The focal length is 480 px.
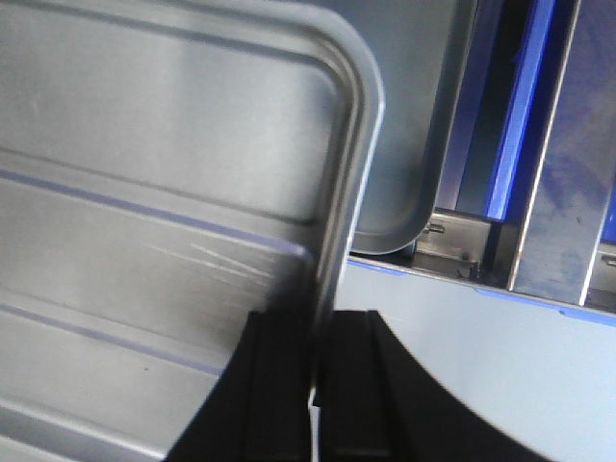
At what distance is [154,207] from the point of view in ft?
0.42

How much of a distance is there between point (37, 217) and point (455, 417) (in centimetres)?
12.2

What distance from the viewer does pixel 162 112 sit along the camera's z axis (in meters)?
0.12

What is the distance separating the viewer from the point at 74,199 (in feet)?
0.44

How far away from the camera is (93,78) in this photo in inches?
4.96

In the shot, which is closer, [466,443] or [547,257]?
[466,443]

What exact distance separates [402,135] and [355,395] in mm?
201

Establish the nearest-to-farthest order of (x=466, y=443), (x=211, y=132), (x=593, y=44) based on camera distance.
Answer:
(x=466, y=443)
(x=211, y=132)
(x=593, y=44)

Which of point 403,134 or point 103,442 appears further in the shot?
point 403,134

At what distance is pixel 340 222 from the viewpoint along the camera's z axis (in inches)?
4.39

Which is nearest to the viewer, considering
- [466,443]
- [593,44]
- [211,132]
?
[466,443]

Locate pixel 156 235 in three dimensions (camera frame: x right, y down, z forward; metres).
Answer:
(-0.041, 0.006, 0.129)

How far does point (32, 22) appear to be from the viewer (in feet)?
0.41

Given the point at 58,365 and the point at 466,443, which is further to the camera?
the point at 58,365

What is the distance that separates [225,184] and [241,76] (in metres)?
0.03

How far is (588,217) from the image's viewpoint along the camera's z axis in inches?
9.19

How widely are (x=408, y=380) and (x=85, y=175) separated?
10.0 cm

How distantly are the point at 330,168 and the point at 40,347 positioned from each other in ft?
0.34

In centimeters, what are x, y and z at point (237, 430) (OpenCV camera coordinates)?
(-1.0, 3.2, 7.1)

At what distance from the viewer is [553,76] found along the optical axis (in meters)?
0.23

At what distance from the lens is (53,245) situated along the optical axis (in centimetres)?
13.8

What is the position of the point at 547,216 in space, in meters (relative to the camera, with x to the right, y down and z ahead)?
(0.117, 0.001, 0.235)

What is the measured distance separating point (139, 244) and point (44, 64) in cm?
5.4
